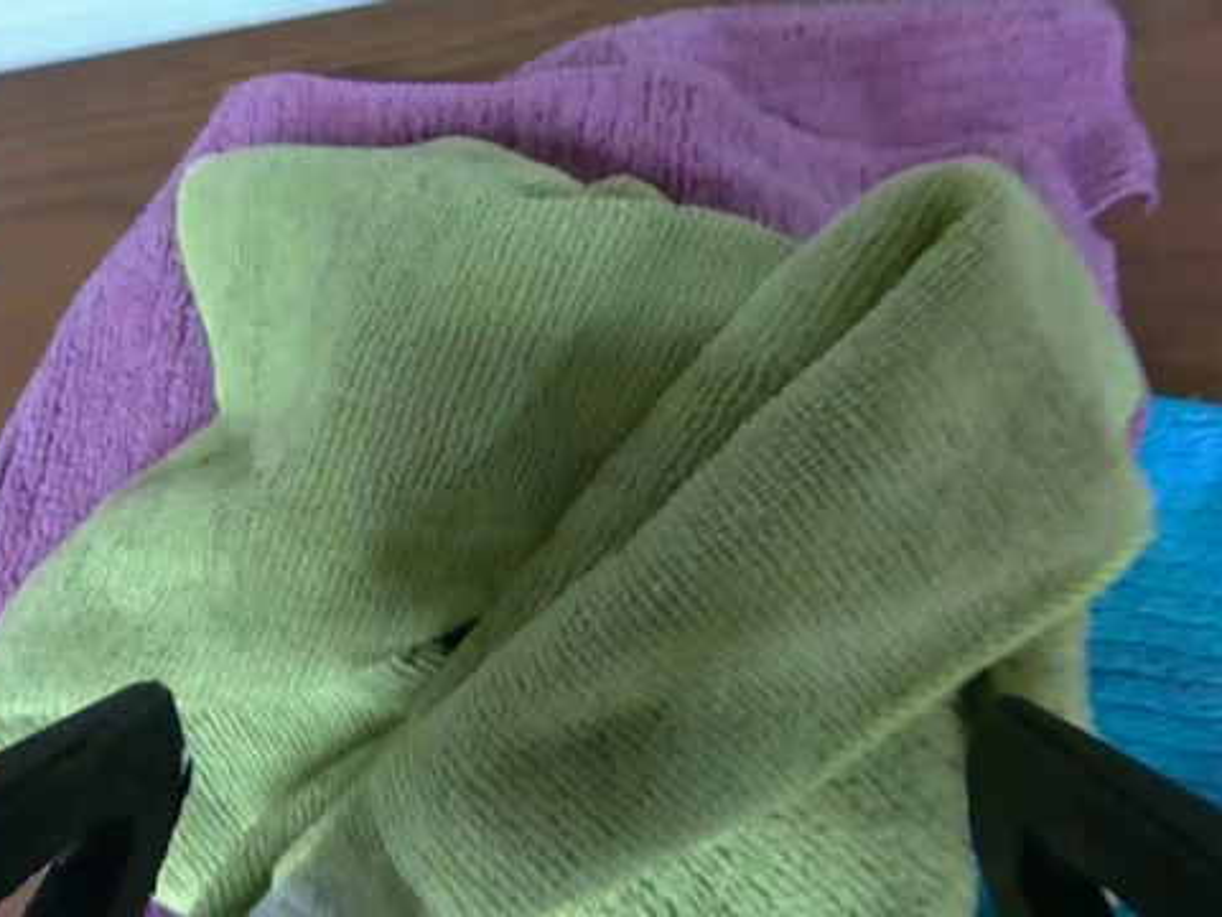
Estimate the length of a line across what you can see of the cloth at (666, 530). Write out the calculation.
True span ≈ 18.2 cm
Edges: (84, 524), (1148, 535)
Apparent span = √((1148 − 84)² + (535 − 524)²) = 1064 px
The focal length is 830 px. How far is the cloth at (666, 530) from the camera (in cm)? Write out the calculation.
Distance from the camera = focal length × true span ÷ apparent span = 830 × 18.2 ÷ 1064 = 14.2 cm
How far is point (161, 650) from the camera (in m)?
0.15
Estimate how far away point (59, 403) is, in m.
0.21
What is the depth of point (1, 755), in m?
0.07
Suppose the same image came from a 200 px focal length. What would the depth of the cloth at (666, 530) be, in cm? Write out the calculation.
Distance from the camera = focal length × true span ÷ apparent span = 200 × 18.2 ÷ 1064 = 3.4 cm
